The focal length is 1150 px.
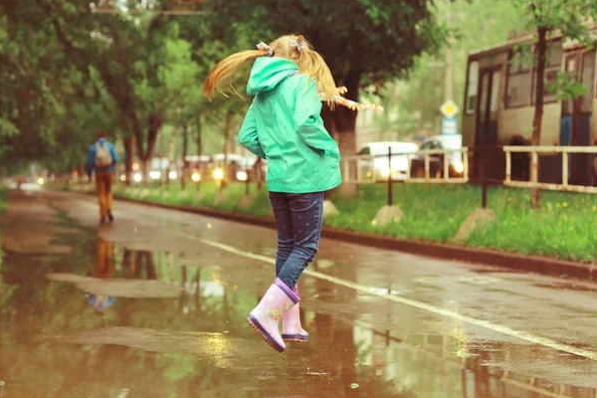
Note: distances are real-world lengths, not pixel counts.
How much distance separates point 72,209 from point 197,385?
100 ft

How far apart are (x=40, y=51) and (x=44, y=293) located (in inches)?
987

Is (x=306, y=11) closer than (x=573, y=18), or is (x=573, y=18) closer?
(x=573, y=18)

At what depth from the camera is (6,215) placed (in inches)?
1172

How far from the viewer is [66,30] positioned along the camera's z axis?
2831 centimetres

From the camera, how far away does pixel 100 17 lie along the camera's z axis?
2869cm

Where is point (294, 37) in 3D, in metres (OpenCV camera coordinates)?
(-0.02, -0.96, 6.84)

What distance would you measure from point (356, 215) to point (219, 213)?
840 cm

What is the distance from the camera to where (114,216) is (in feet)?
94.4

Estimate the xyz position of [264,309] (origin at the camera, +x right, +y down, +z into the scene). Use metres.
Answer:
(-0.19, 0.63, 6.57)

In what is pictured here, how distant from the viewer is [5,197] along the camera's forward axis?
2024 inches

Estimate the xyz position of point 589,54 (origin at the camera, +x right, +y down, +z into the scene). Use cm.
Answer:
(578, -286, 2284)

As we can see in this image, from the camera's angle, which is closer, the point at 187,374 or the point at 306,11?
the point at 187,374

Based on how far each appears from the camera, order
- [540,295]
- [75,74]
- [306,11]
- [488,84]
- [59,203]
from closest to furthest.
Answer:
[540,295]
[306,11]
[488,84]
[75,74]
[59,203]

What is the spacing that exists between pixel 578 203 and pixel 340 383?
11586 mm

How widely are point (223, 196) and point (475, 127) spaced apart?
851cm

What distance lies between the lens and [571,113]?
77.6 feet

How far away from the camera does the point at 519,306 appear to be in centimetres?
959

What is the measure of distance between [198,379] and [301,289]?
15.5 feet

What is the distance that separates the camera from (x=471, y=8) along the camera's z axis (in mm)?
65687

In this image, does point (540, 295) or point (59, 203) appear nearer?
point (540, 295)

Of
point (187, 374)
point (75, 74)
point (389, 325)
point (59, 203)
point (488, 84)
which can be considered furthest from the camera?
point (59, 203)

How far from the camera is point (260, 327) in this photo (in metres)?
6.51
